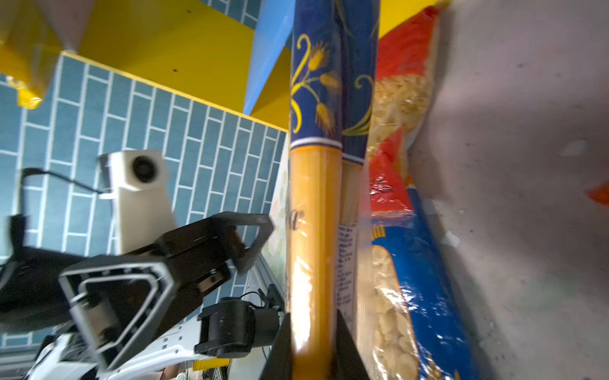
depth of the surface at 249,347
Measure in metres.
about 0.359 m
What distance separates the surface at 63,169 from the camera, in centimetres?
about 48.3 cm
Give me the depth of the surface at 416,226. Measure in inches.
about 7.5 in
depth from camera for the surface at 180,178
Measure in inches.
about 23.1 in
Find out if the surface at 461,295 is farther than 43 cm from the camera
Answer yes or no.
no
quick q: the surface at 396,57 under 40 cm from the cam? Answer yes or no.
yes
